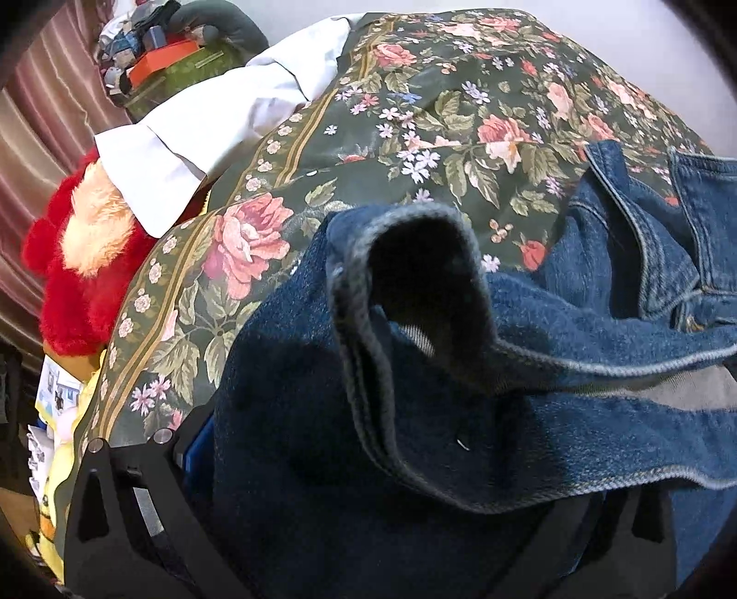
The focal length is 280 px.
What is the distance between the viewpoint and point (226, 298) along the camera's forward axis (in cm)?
10.8

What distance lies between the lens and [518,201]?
136 mm

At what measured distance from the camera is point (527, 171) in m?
0.144

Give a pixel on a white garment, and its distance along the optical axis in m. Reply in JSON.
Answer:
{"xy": [184, 152], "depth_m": 0.198}

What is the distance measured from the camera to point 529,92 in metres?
0.196

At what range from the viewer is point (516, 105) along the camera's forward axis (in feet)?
0.635

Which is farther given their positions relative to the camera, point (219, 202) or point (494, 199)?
point (219, 202)

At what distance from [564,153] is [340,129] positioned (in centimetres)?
17.0

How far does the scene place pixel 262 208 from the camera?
0.127m

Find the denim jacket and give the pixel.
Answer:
(368, 460)

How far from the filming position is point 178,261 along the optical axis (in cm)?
12.0

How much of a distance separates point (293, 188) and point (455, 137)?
0.430 feet

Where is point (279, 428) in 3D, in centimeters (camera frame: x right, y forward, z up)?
(-2.3, 6.3, -3.3)

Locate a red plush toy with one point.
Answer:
[78,286]

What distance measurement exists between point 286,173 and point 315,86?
0.184 meters

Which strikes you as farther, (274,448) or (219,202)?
(219,202)

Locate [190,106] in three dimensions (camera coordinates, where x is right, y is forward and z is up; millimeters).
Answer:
(-203, 217, 215)

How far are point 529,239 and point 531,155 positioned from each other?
0.076m

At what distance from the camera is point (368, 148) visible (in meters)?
0.174

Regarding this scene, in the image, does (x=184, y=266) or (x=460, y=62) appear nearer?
(x=184, y=266)

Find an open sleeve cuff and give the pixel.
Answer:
(414, 276)

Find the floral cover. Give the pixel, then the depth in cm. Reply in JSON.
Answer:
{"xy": [438, 115], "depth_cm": 18.2}
